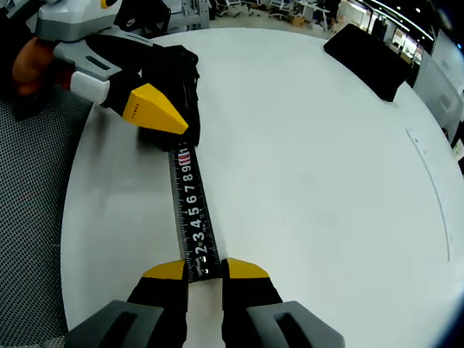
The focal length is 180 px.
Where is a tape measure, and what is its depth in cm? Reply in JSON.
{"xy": [197, 241], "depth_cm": 11.0}
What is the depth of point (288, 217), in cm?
13.9
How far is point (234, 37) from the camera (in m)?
0.34
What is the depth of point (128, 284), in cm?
11.6
